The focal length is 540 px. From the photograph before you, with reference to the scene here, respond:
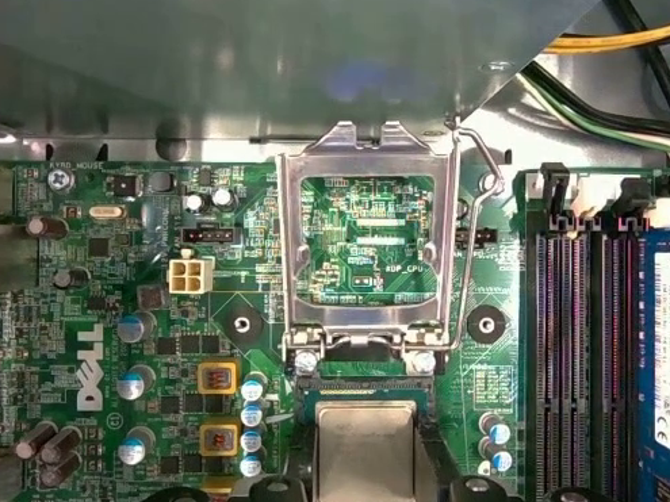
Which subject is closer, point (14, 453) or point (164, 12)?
point (164, 12)

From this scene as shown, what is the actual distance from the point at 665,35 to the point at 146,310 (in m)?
0.161

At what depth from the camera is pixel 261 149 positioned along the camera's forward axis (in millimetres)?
169

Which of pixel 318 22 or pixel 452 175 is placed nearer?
pixel 318 22

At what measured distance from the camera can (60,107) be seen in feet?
0.433

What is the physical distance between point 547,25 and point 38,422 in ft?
0.566

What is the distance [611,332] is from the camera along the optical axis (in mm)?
161

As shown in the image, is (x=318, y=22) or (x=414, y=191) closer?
(x=318, y=22)

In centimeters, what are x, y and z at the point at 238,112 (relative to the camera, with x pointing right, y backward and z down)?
(-2.4, -13.5, -3.5)

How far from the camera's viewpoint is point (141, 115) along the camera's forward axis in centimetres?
14.0

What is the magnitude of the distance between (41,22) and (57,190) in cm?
9.4

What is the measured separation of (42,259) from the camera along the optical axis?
164 mm

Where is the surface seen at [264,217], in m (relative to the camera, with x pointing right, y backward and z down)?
(-0.022, -0.165, -0.010)

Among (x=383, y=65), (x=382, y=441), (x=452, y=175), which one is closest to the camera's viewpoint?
(x=383, y=65)

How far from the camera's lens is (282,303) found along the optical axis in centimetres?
16.5

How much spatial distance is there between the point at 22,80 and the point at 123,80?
0.071 feet

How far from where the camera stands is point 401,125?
14.8cm

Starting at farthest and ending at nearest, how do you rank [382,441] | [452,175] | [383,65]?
[382,441] > [452,175] > [383,65]

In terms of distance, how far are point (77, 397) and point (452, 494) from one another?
0.385ft

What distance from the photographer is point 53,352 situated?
0.164 m

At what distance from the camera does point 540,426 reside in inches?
6.42

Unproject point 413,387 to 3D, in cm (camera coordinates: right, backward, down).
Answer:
(2.4, -16.4, 4.2)

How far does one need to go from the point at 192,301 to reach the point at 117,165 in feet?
0.156
